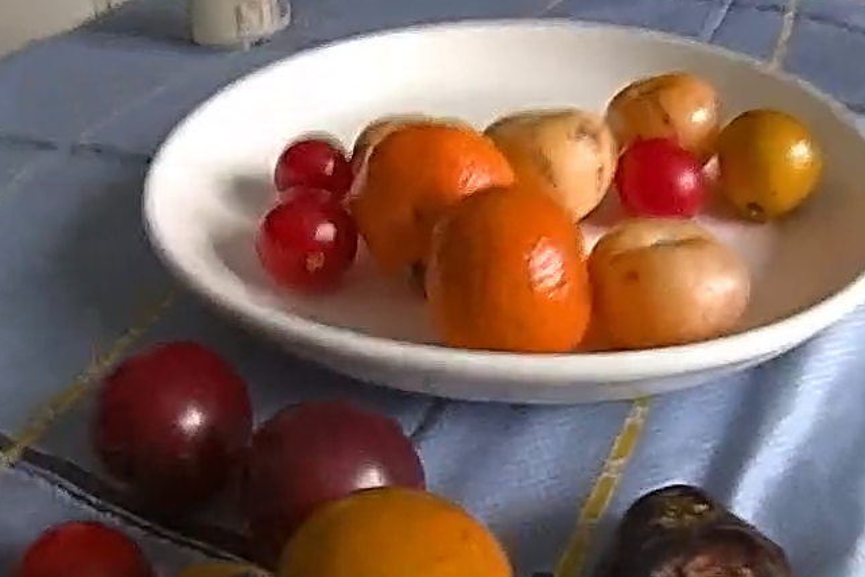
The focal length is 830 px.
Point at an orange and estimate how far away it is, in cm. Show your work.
Location: (504, 270)
Endpoints: (427, 268), (586, 268)
Apparent size = 586 - 427 = 159 px
Real size ≈ 3.8 cm
Depth = focal length · real size / apparent size = 830 · 3.8 / 159 = 19.8 cm
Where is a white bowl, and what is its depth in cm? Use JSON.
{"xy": [338, 337], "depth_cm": 18.7}
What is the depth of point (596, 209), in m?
0.274
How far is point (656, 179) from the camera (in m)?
0.248
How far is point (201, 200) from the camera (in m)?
0.280
